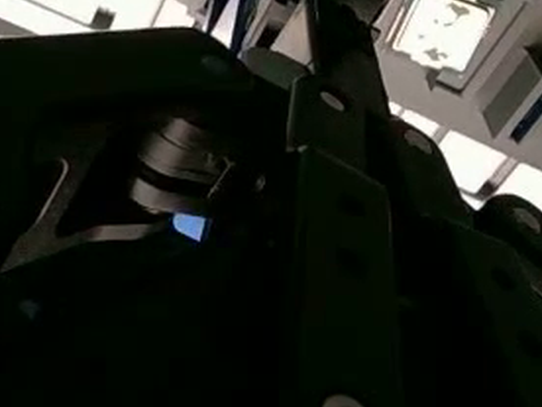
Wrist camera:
1. Compute the depth difference, point column 456, row 193 minus point column 338, row 205. Give it in inches.
1 in
2. Estimate the camera's range to point column 48, row 61.
A) 2 in B) 4 in
B
3. Looking at this photo, what's the depth of point column 24, row 16?
A) 13 in B) 4 in C) 7 in D) 2 in
A
4. the depth at point column 319, row 164?
A) 4 in B) 3 in C) 2 in
A
5. Where along the depth axis is point column 503, row 97, counting from the camera?
A) 5 in B) 8 in C) 3 in D) 13 in
D
6. Based on this photo, what's the distance between point column 456, row 193 and point column 24, row 16?
A) 25 in B) 16 in C) 10 in
C
7. So how far is point column 503, row 97 from point column 319, row 164?
A) 10 in B) 6 in
A
8. Find the depth of point column 411, row 183.
A) 7 in B) 5 in
B
